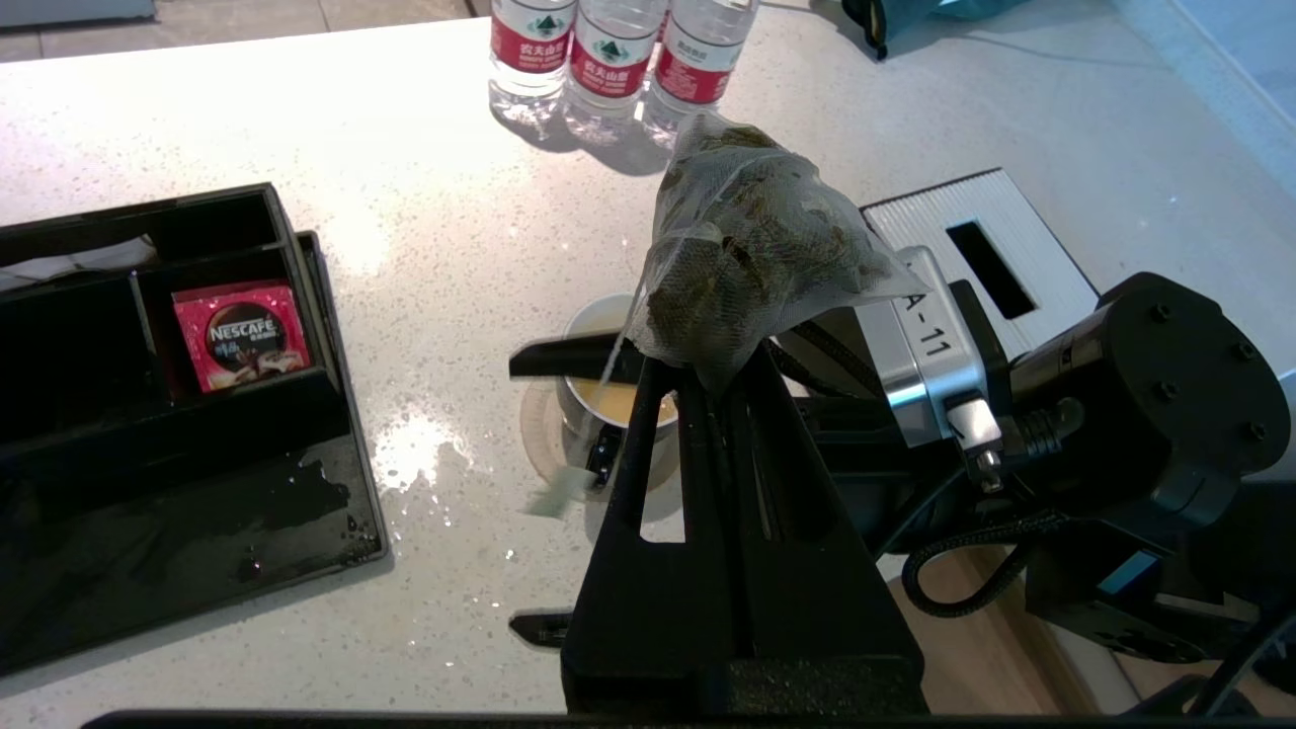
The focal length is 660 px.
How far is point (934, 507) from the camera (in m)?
0.222
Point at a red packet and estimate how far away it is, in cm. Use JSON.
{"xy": [240, 325], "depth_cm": 39.8}
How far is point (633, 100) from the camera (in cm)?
54.5
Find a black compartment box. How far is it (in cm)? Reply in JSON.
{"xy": [190, 497], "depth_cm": 39.5}
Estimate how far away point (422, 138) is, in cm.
54.7
